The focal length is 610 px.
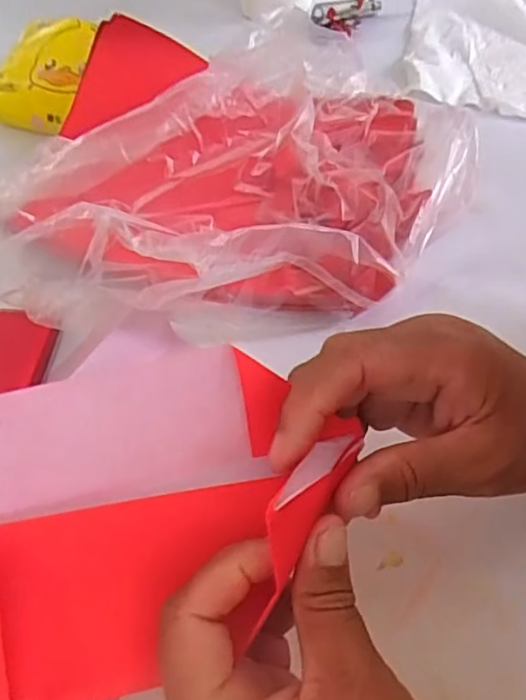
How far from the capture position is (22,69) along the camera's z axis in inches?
20.27

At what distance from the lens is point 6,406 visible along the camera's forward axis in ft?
0.651

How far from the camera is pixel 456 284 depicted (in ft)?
1.260

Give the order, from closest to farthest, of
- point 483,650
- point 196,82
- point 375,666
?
point 375,666
point 483,650
point 196,82

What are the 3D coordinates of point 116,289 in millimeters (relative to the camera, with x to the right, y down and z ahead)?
(-81, -32, 357)

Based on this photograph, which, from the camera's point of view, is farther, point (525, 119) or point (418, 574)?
point (525, 119)

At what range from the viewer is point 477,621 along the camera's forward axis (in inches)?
10.87

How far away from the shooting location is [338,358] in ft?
0.658

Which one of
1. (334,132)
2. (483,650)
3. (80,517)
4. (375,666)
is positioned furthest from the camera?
(334,132)

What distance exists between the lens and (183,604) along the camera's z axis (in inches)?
6.90

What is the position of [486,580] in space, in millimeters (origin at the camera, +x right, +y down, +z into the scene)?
(111, 115, 285)

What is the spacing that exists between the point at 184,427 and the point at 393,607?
0.500ft

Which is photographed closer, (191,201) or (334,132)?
(191,201)

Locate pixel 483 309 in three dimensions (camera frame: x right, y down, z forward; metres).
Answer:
(0.138, -0.023, 0.379)

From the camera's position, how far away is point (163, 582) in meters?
0.198

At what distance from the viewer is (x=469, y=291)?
0.382 m

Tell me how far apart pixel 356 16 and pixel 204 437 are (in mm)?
448

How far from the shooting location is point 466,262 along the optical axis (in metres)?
0.388

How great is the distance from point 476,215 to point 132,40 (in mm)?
266

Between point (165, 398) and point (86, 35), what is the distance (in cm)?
40.0

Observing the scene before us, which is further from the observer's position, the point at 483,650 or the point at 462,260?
the point at 462,260

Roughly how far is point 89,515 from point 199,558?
39 millimetres

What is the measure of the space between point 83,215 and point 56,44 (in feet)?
0.772
